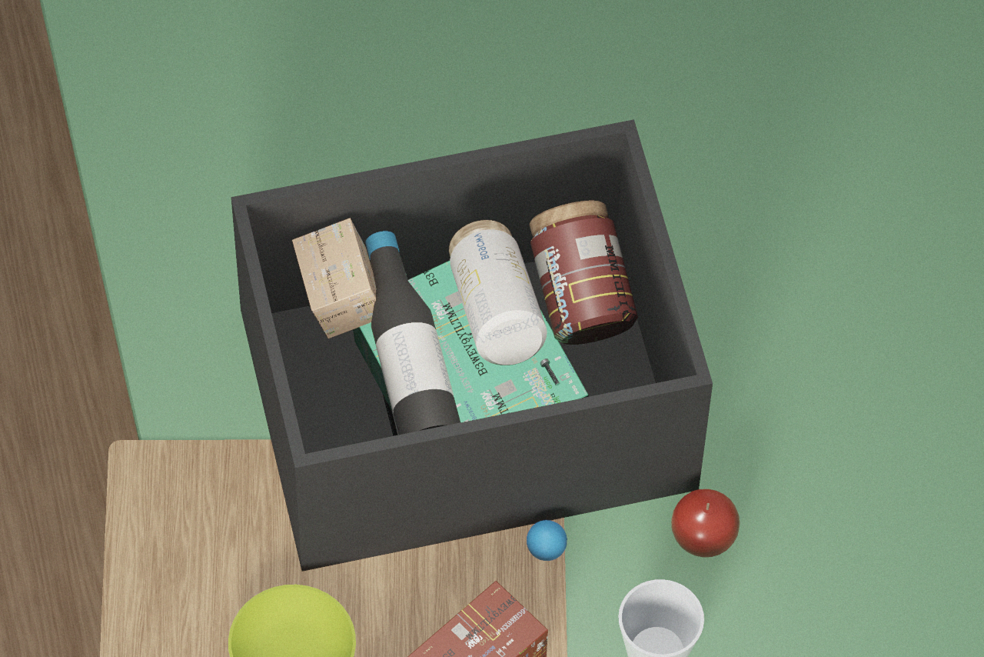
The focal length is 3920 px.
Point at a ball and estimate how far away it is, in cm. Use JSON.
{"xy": [546, 540], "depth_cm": 379.5}
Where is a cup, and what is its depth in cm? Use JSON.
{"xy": [660, 620], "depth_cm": 378.1}
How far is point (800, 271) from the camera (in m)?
3.992
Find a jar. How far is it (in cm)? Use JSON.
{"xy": [582, 273], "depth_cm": 376.0}
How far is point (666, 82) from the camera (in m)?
4.102
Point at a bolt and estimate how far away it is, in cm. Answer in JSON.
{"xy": [550, 371], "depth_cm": 377.4}
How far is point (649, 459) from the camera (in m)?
3.782
